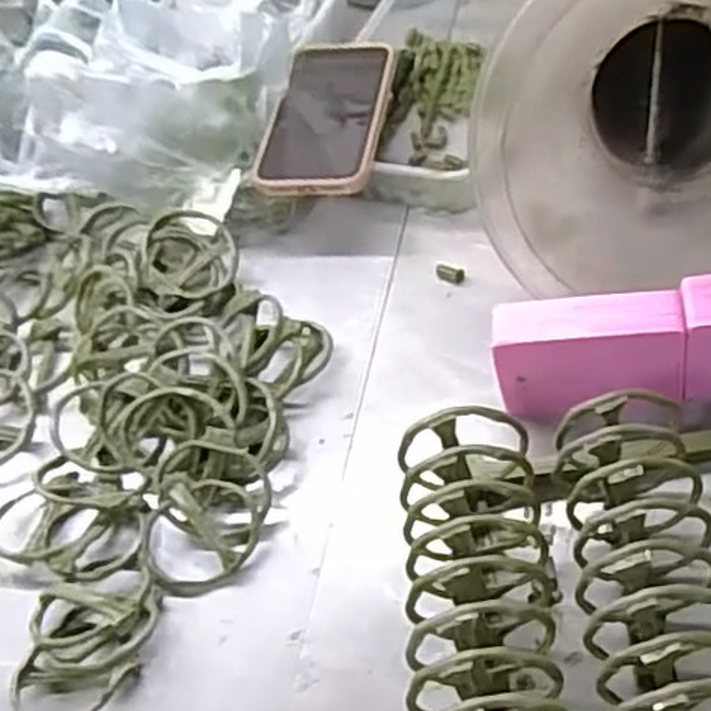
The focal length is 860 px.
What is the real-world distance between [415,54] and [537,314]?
0.357 m

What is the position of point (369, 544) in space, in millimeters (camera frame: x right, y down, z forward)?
(9, 110, 499)

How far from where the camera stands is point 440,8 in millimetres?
788

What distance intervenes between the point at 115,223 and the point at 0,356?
129mm

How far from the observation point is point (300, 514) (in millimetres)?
534

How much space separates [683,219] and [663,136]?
0.094 meters

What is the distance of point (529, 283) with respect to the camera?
525 mm

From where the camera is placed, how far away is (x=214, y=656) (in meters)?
0.481

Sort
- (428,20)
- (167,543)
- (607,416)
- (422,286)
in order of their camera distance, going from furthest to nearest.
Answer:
1. (428,20)
2. (422,286)
3. (167,543)
4. (607,416)

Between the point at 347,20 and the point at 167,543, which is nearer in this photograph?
the point at 167,543

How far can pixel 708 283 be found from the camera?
1.543 ft

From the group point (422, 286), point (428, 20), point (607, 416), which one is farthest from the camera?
point (428, 20)

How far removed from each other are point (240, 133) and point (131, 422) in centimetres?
23.8

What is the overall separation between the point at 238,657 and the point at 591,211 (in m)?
0.381

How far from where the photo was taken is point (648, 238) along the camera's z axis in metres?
0.584

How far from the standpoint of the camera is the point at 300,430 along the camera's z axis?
57.0 centimetres

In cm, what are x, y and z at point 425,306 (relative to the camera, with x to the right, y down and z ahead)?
(5.1, -3.1, 61.5)

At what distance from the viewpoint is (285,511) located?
0.542 m

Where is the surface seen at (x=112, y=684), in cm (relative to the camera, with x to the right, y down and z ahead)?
(-12.8, 17.8, 47.4)

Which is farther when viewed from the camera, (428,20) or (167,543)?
(428,20)

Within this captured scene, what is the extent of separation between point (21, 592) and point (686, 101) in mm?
560

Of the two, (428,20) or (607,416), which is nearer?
(607,416)

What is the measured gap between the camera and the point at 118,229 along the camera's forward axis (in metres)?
0.706
